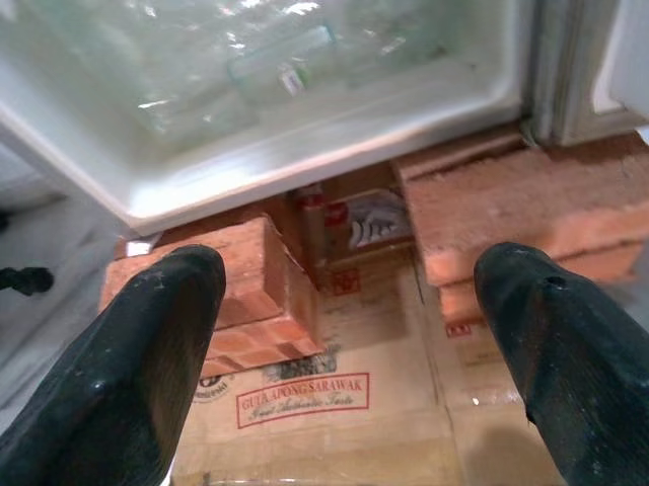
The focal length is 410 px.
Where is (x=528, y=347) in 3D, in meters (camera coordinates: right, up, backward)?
(0.038, -0.020, -0.077)

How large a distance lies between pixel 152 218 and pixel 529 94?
0.38 m

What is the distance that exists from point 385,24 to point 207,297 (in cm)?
36.7

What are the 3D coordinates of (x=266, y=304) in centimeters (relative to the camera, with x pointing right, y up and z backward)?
(-6.1, -6.2, -41.7)

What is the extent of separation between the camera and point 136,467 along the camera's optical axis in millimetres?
63

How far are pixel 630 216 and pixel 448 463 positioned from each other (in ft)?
0.96

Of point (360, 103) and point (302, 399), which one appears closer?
point (360, 103)

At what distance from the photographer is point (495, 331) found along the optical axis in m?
0.09

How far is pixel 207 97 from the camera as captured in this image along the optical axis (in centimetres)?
42.6

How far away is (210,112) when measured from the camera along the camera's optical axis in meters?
0.44

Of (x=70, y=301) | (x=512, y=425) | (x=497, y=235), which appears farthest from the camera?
(x=70, y=301)

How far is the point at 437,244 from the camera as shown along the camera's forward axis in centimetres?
35.0

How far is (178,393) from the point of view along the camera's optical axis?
0.07m

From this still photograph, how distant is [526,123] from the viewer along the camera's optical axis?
36.0 centimetres

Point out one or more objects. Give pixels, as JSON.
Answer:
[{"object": "clear crisper drawer", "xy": [254, 72]}]

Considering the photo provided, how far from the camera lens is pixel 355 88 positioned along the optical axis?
41.6 centimetres

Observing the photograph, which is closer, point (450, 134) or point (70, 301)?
point (450, 134)

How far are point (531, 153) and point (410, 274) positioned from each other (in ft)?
0.77
